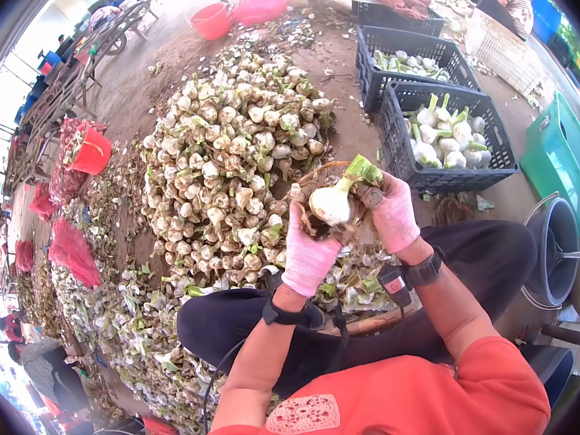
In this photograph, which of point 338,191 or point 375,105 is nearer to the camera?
point 338,191

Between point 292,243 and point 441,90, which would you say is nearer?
point 292,243

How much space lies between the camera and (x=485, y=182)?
1.773 ft

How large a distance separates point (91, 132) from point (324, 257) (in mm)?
1308

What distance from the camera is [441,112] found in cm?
48.3

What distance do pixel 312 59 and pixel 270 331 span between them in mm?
1030

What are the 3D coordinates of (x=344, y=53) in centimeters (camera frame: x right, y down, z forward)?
(25.5, -75.4, 79.7)

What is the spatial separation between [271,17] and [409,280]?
1.398 m

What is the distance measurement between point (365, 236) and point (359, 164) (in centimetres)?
10.3

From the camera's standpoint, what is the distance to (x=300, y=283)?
284mm

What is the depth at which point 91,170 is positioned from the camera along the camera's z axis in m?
0.850

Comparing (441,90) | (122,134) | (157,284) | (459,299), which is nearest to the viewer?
(459,299)

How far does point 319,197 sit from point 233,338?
0.802 ft

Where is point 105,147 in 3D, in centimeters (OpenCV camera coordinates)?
(-103.9, -38.9, 88.7)

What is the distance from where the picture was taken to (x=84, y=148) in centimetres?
73.5

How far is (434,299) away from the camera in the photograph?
257mm

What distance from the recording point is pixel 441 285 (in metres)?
0.250

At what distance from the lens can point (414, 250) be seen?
264mm

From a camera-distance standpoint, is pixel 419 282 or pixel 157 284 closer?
pixel 419 282

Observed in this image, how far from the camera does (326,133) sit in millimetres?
735

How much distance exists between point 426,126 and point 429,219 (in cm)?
31.5

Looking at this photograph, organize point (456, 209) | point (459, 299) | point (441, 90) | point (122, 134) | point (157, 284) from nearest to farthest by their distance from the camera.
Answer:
1. point (459, 299)
2. point (441, 90)
3. point (456, 209)
4. point (157, 284)
5. point (122, 134)

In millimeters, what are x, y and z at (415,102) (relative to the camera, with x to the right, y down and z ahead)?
(423, -382, 587)
